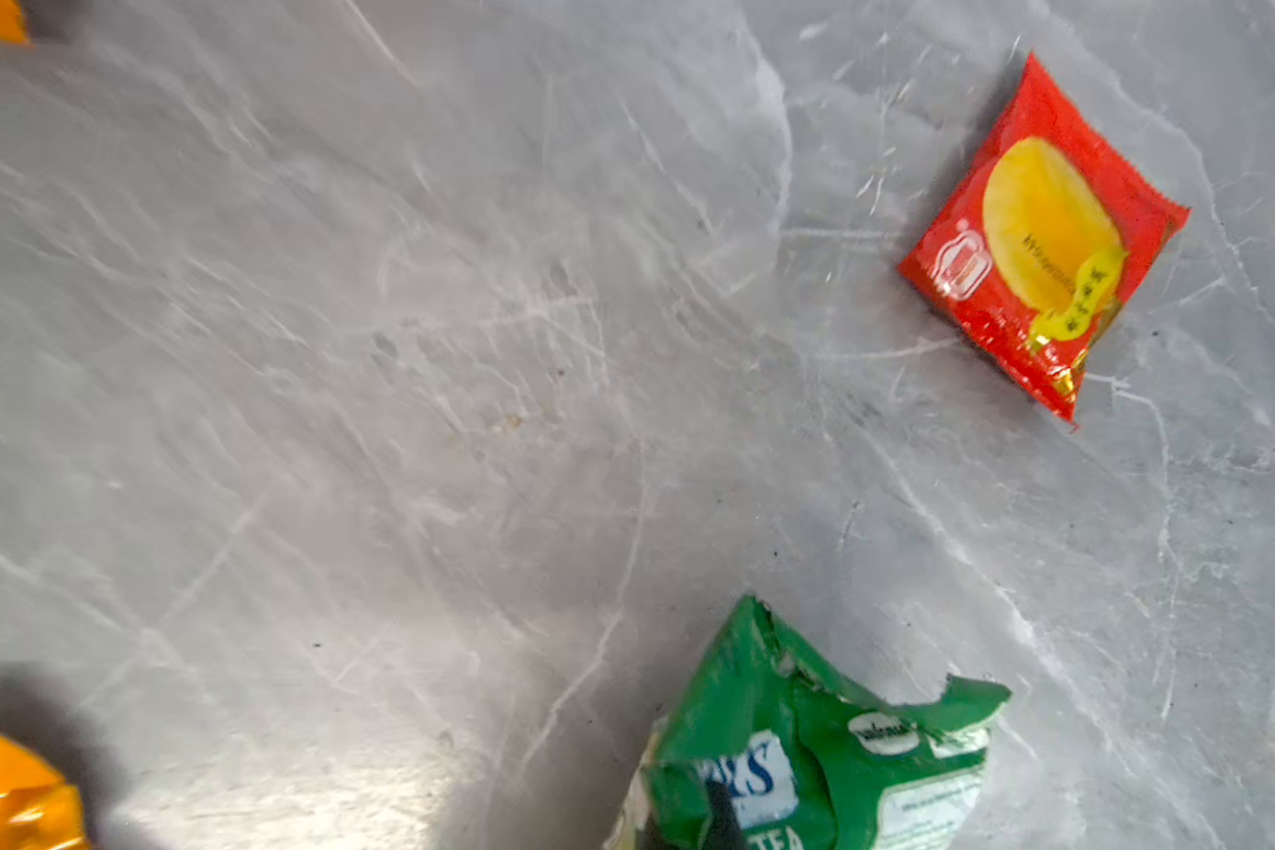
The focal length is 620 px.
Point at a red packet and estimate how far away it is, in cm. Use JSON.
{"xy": [1038, 250], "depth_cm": 21.3}
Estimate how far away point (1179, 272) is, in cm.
25.6
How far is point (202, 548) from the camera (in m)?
0.152
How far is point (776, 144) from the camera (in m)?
0.202
